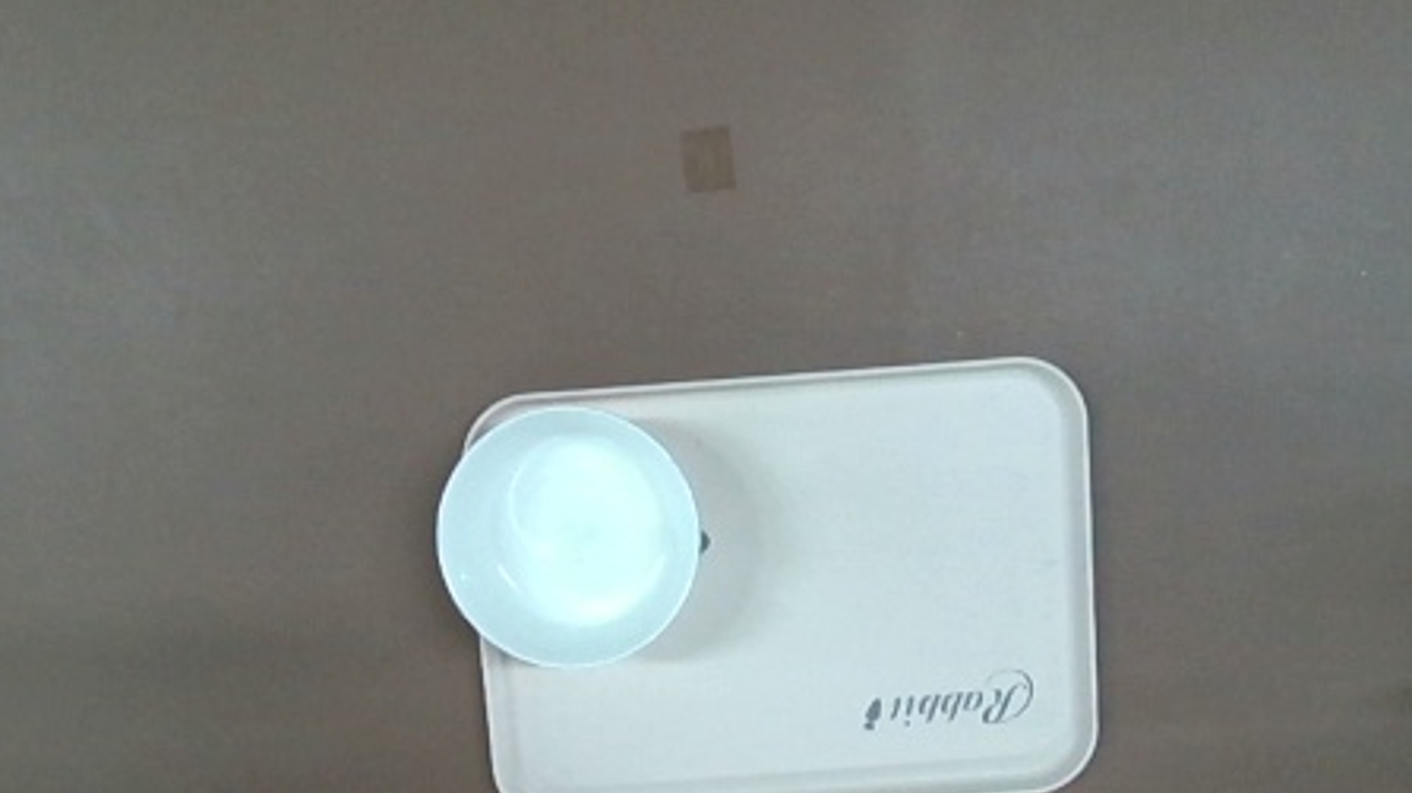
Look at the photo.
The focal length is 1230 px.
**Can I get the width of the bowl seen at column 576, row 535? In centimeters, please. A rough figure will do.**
12

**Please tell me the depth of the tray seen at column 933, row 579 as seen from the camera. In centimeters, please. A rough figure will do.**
61

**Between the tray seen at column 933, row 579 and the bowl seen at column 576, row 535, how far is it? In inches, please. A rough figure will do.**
7

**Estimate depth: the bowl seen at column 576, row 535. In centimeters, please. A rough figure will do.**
59

